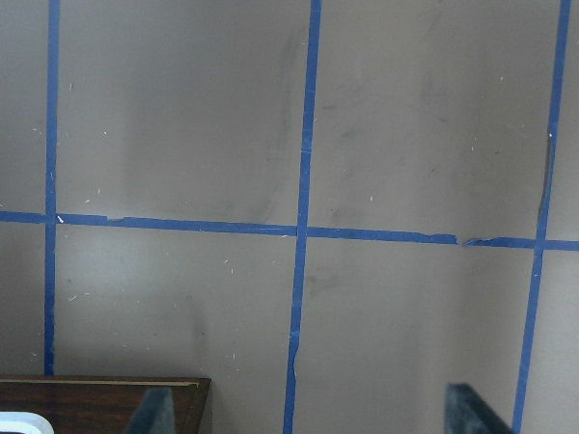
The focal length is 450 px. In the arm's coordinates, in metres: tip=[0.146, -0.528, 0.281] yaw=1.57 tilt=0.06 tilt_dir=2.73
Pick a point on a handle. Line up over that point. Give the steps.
Handle: at (31, 424)
Spot straight below the gripper: (279, 278)
Offset right in the picture: about -0.158 m
Offset up in the picture: about -0.061 m
Picture right, in the arm's axes = (cos(yaw), sin(yaw)) = (cos(1.57), sin(1.57)) = (0.001, 1.000)
Picture up, in the arm's axes = (-sin(yaw), cos(yaw)) = (-1.000, 0.001)
Move = offset right * picture right + offset up * picture up = -0.158 * (0.001, 1.000) + (-0.061) * (-1.000, 0.001) = (0.061, -0.158) m
New position = tip + move = (0.146, -0.528) + (0.061, -0.158) = (0.207, -0.686) m
Length of the move = sqrt(0.061^2 + (-0.158)^2) = 0.169 m
Already lined up (within 0.02 m)? 0.169 >= 0.02, so no
